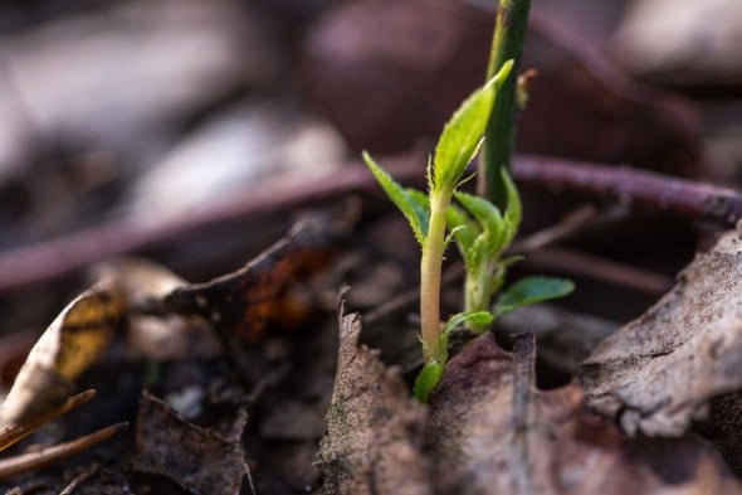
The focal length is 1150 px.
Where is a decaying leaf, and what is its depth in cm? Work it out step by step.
Pixel: (263, 284)
Endpoints: (169, 311), (346, 227)
Apparent span = √((346 - 169)² + (311 - 227)²) = 196 px
Real span ≈ 2.9 cm
Depth = focal length × real span / apparent span = 1150 × 2.9 / 196 = 17.0 cm
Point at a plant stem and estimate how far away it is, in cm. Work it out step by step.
Pixel: (433, 277)
Endpoints: (428, 362), (438, 194)
Apparent span = √((438 - 428)² + (362 - 194)²) = 168 px
Real span ≈ 2.0 cm
Depth = focal length × real span / apparent span = 1150 × 2.0 / 168 = 13.7 cm
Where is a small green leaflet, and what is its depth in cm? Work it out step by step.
Pixel: (464, 134)
Endpoints: (435, 190), (508, 61)
Apparent span = √((508 - 435)² + (190 - 61)²) = 148 px
Real span ≈ 1.7 cm
Depth = focal length × real span / apparent span = 1150 × 1.7 / 148 = 13.2 cm
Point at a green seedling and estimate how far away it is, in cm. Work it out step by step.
Pixel: (467, 233)
Endpoints: (426, 399), (462, 105)
Apparent span = √((462 - 426)² + (399 - 105)²) = 296 px
Real span ≈ 3.6 cm
Depth = focal length × real span / apparent span = 1150 × 3.6 / 296 = 14.0 cm
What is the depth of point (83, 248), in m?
0.221
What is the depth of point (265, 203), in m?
0.213
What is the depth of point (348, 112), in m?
0.237
